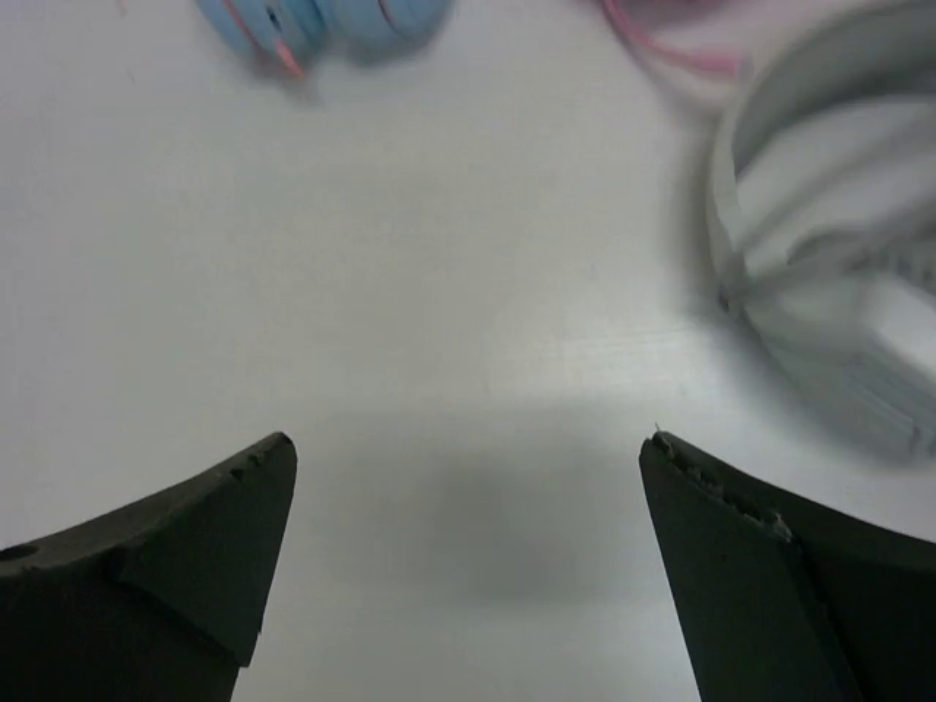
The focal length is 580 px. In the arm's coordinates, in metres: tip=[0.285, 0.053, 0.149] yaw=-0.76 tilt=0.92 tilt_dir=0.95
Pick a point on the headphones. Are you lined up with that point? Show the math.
Headphones: pixel (329, 22)
Spot straight below the gripper: (519, 422)
Error right in the picture ≈ -0.100 m
Error up in the picture ≈ 0.224 m
Picture right, in the arm's axes = (cos(yaw), sin(yaw)) = (cos(-0.76), sin(-0.76)) = (0.725, -0.689)
Picture up, in the arm's axes = (-sin(yaw), cos(yaw)) = (0.689, 0.725)
Move = error right × picture right + error up × picture up = -0.100 × (0.725, -0.689) + 0.224 × (0.689, 0.725) = (0.082, 0.231) m
Target = tip + move = (0.285, 0.053) + (0.082, 0.231) = (0.367, 0.284) m
Distance to move = √(0.082² + 0.231²) = 0.245 m
Lined up (within 0.02 m)? 0.245 ≥ 0.02, so no
